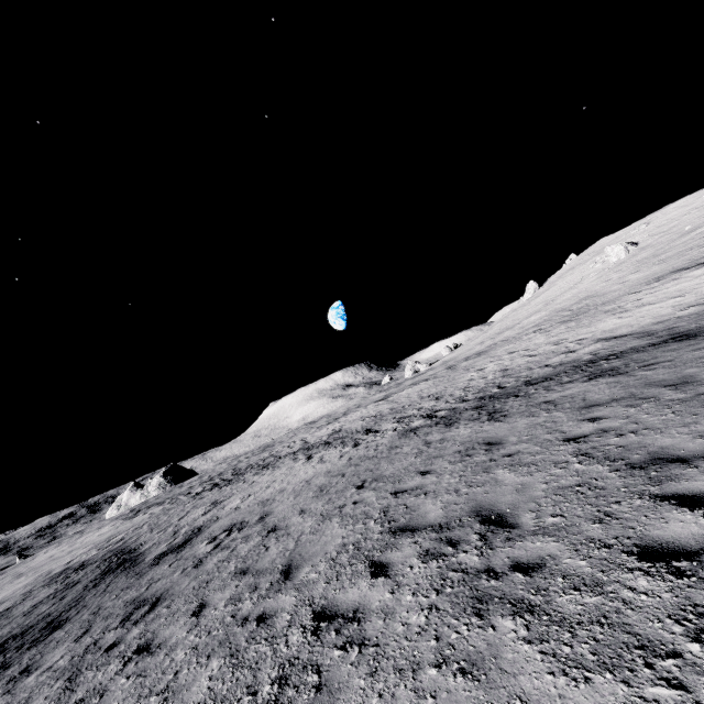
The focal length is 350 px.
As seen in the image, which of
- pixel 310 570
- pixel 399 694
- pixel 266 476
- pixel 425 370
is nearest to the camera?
pixel 399 694

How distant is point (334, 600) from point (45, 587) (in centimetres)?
2144

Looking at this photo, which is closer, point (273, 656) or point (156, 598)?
point (273, 656)

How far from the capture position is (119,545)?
856 inches

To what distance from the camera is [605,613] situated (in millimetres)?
3119

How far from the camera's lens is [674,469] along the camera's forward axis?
4.76 meters

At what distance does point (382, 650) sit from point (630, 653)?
2.33 meters

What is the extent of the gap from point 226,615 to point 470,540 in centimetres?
453

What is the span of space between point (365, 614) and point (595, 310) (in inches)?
1195

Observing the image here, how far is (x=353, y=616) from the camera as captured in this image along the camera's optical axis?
15.2 ft

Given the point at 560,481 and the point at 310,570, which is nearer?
the point at 560,481

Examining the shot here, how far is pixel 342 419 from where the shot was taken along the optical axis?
4500cm

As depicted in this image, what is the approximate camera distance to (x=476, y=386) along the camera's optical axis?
21.5m

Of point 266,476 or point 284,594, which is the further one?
point 266,476

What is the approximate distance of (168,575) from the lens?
1030 centimetres

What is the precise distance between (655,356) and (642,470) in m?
7.84

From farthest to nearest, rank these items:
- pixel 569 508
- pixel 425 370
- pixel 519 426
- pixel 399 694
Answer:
1. pixel 425 370
2. pixel 519 426
3. pixel 569 508
4. pixel 399 694

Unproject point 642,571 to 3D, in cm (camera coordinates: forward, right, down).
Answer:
(338, 279, 211)

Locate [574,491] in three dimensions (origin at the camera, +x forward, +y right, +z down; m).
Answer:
(5.30, 3.35, 2.10)

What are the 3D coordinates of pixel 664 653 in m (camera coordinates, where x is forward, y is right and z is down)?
(2.59, 2.31, 2.22)

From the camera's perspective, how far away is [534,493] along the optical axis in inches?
227

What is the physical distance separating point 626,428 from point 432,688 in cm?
592

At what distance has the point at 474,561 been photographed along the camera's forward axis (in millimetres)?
4668
